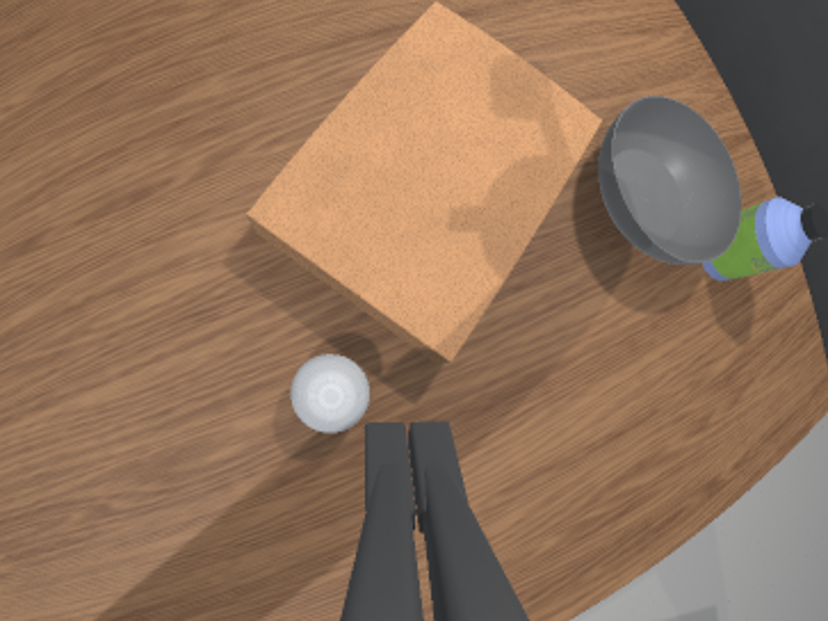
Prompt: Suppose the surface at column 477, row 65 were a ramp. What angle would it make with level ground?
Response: Around 0 deg

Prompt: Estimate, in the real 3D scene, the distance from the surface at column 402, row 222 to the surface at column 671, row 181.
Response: Around 11.8 inches

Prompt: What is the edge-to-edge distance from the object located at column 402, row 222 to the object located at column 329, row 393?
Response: Around 1.5 inches

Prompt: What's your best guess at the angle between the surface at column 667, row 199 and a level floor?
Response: Around 0 deg

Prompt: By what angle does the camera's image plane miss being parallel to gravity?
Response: Around 78 deg

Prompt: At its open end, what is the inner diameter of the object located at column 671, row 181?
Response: Around 6.0 inches

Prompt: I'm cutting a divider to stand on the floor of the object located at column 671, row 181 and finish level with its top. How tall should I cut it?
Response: Around 2.4 inches

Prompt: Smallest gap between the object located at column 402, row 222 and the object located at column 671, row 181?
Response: Around 0.3 inches

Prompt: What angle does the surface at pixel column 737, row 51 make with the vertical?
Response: Around 0 deg

